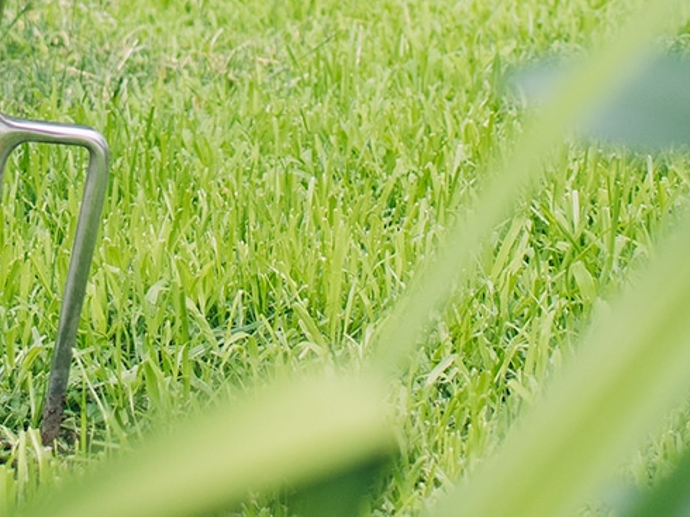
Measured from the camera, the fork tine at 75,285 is 45 inches away.
